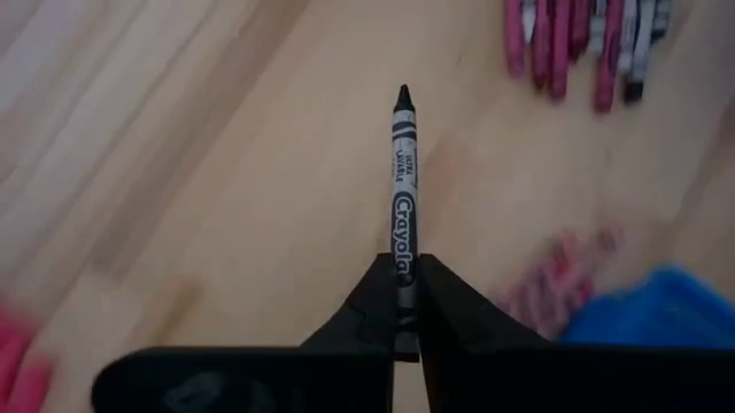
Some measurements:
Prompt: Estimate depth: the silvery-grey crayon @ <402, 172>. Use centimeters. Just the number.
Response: 10.3

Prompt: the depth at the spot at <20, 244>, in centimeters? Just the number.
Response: 20.1

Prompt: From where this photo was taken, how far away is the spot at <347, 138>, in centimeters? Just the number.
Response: 20.9

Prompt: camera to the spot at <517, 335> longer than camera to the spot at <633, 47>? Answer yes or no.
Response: no

